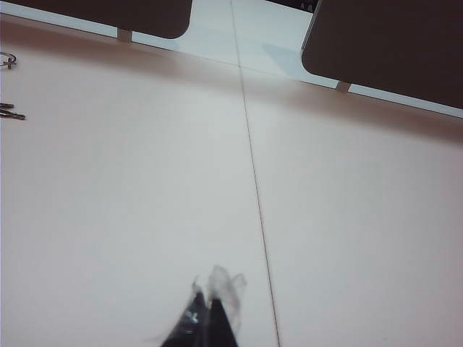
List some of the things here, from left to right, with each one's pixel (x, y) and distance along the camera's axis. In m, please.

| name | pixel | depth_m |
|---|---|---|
| black metal tool | [4, 113] | 0.326 |
| metal ring | [11, 61] | 0.407 |
| dark brown desk divider | [414, 48] | 0.569 |

